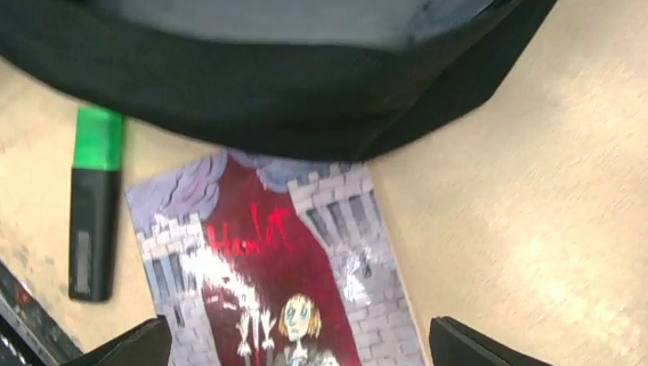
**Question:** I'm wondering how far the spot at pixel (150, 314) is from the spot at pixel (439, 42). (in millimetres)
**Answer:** I'd say 203 mm.

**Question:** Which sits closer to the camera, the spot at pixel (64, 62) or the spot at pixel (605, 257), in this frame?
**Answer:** The spot at pixel (64, 62).

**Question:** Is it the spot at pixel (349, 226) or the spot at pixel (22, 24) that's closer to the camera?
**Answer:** That would be the spot at pixel (22, 24).

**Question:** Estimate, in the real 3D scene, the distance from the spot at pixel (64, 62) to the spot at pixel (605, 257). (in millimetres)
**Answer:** Somewhere around 233 mm.

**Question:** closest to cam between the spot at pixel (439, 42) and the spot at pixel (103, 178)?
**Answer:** Looks like the spot at pixel (439, 42).

